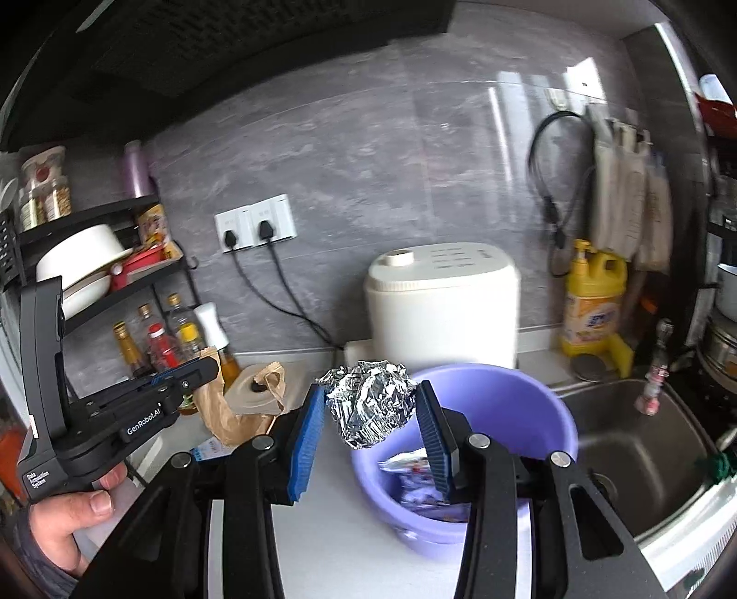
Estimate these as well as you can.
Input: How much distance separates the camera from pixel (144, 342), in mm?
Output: 556 mm
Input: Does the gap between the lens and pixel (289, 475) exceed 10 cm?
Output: nope
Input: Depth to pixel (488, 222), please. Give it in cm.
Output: 47.1 cm
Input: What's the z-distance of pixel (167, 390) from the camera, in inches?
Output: 5.1 in
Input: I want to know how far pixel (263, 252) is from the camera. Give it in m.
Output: 0.547 m
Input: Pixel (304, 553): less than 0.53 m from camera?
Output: yep
